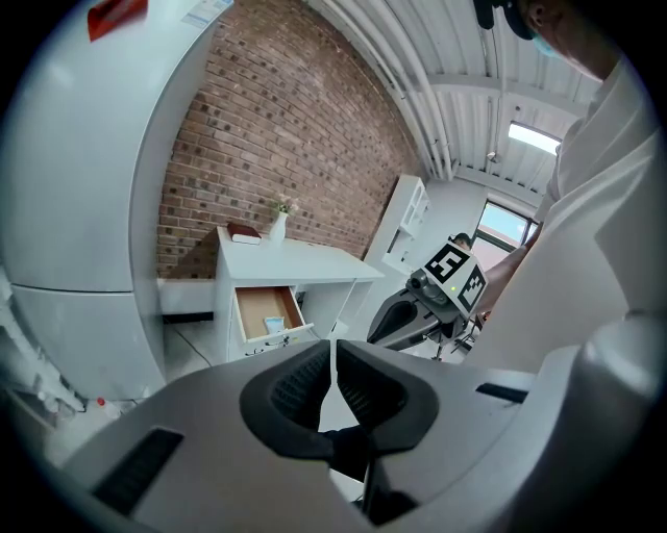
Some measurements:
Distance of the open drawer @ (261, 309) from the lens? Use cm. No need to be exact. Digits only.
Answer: 80
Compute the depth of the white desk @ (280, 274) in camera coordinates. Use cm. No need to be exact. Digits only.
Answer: 75
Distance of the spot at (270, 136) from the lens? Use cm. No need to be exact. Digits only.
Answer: 89
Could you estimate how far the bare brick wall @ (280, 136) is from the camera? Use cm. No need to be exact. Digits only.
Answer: 94
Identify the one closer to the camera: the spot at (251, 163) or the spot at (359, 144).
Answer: spot at (251, 163)
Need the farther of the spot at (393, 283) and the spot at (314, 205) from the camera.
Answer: spot at (393, 283)
